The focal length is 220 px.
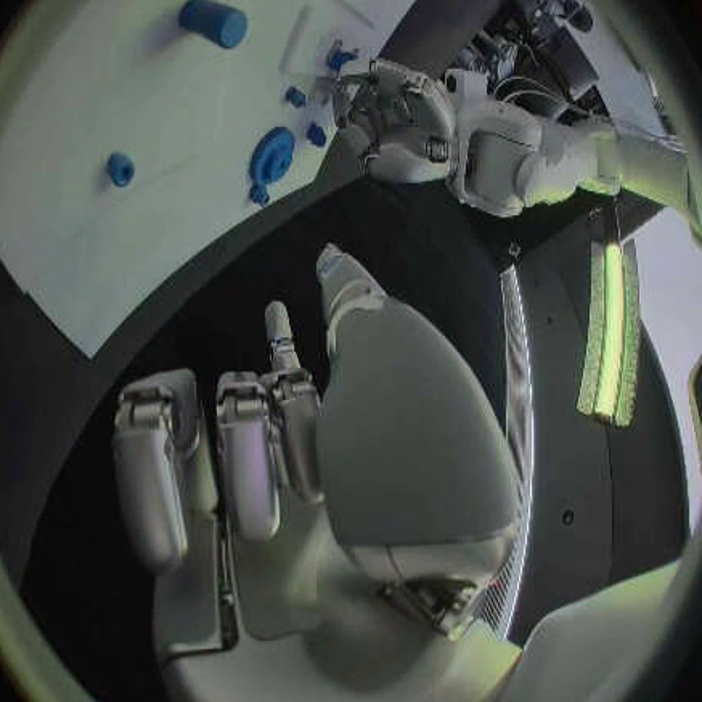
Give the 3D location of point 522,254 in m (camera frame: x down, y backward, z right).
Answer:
(-0.871, -1.937, 1.972)

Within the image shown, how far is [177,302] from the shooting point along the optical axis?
0.23 m

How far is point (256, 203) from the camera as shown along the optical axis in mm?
225

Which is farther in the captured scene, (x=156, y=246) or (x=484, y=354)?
(x=484, y=354)

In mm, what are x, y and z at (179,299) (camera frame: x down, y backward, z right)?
(-57, -233, -232)

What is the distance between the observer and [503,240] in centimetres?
203.2

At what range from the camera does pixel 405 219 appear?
1256 mm

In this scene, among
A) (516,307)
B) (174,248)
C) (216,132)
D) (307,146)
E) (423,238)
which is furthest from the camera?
(516,307)

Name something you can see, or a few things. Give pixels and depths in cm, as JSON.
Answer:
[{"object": "gear", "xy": [270, 155], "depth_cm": 18.3}]

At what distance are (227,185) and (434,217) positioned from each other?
1714 mm

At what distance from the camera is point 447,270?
53.67 inches

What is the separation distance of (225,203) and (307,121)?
0.422 feet

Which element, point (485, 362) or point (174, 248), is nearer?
point (174, 248)

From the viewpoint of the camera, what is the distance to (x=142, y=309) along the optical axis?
0.555 ft

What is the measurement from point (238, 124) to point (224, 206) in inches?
3.22

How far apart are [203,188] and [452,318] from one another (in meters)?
1.32

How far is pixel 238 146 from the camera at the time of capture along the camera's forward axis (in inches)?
5.85

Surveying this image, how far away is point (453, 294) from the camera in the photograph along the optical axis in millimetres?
1319
